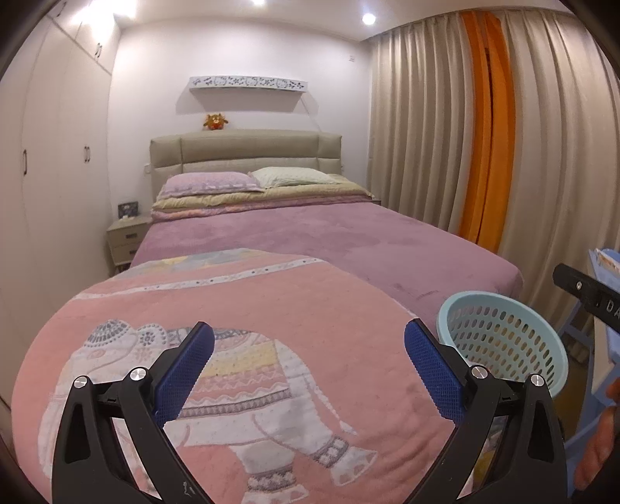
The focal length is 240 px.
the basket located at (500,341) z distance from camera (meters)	0.359
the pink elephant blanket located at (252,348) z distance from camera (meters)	0.238
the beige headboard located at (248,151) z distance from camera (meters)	1.945
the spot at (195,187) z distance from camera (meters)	1.420
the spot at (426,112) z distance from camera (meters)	1.693
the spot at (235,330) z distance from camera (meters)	0.261
